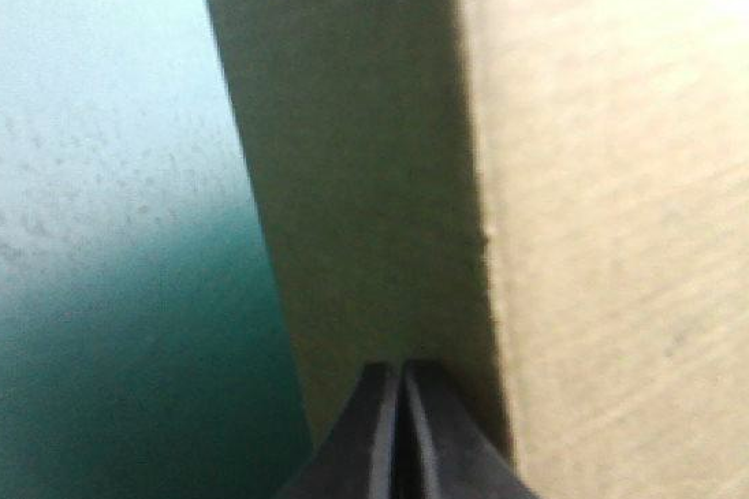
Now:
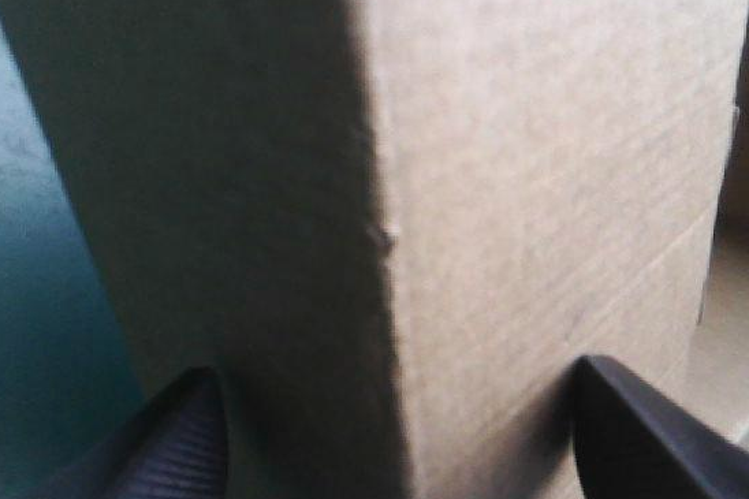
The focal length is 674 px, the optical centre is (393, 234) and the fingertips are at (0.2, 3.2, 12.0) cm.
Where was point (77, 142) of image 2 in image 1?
[277, 202]
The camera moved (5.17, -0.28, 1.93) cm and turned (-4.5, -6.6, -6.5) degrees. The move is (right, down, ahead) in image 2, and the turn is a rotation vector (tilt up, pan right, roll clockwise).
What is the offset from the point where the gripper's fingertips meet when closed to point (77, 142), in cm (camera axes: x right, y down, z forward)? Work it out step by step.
Same point in image 1: (277, 202)
Lens distortion: small
With the camera's turn undone = (277, 202) rotated by (4.5, 6.6, 6.5) degrees = (362, 141)
Parallax in x = 362 - 77 = 285 px
Pixels from centre = 362 - 393 = -31 px
Depth = (focal length * move right - pixels from centre * move ahead) / parallax = (674 * 5.17 - (-31) * 1.93) / 285 = (3484.58 - (-59.83)) / 285 = 3544.41 / 285 = 12.4 cm
Right of the camera = (x - centre x) * depth / focal length = (77 - 393) * 12.4 / 674 = -5.8 cm
Down from the camera = (y - centre y) * depth / focal length = (142 - 234) * 12.4 / 674 = -1.7 cm
Offset = (right, down, depth) - fingertips = (-5.8, -1.7, 12.4) - (0.2, 3.2, 12.0) = (-6.0, -4.9, 0.4) cm
Is that point where the fingertips would close? no
